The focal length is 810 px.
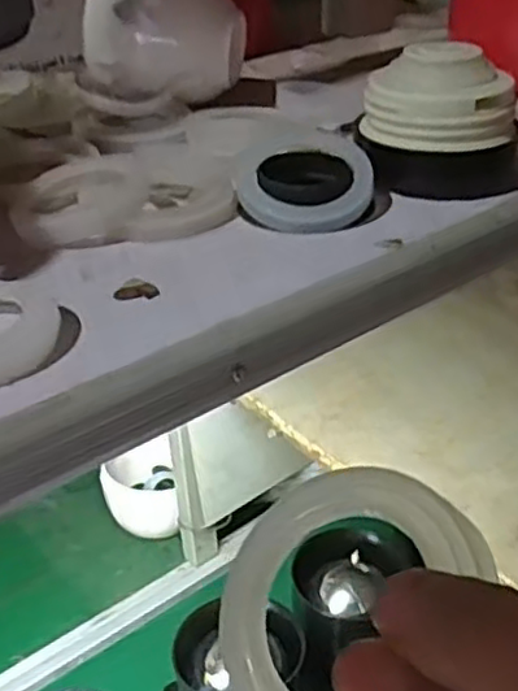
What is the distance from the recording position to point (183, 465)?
1.025m

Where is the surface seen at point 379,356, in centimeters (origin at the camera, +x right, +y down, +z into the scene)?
(14.5, 1.4, 96.3)

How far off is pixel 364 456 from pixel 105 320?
578 millimetres

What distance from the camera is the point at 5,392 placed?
9.42 inches

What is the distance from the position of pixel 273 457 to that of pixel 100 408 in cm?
92.5

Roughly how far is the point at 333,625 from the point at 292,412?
0.229m

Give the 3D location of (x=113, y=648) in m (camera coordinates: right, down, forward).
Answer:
(-0.186, 0.388, 1.021)

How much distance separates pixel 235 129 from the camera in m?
0.417

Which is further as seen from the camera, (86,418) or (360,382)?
(360,382)

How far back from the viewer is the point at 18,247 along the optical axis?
327 mm

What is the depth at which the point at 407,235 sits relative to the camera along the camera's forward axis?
32.3cm

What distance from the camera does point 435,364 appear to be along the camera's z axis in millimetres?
957

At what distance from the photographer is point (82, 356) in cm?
25.9

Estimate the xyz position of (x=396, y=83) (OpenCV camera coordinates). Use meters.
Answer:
(0.059, -0.112, 0.351)

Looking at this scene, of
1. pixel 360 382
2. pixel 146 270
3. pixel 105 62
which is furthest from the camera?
pixel 360 382

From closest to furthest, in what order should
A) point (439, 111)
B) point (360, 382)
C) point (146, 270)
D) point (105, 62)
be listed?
1. point (146, 270)
2. point (439, 111)
3. point (105, 62)
4. point (360, 382)

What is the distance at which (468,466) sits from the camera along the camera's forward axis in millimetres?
807

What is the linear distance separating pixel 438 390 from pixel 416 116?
24.06 inches

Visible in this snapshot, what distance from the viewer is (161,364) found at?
25.0cm

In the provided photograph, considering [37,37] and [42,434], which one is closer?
[42,434]

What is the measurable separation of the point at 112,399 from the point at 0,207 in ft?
0.471

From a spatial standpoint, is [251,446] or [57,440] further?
[251,446]
